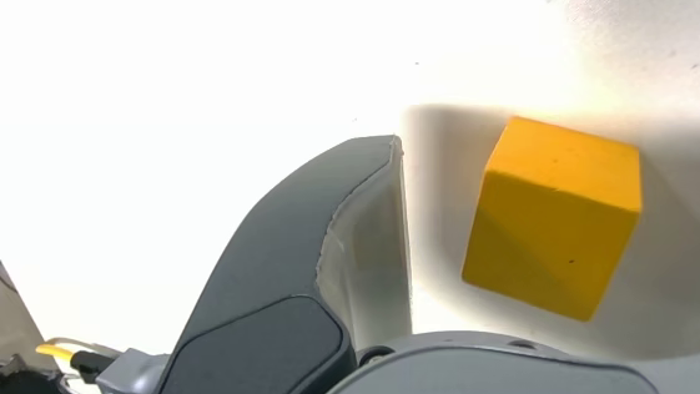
[INFO] the yellow cube est. width (mm): 39
[INFO] the yellow cube z-depth (mm): 127
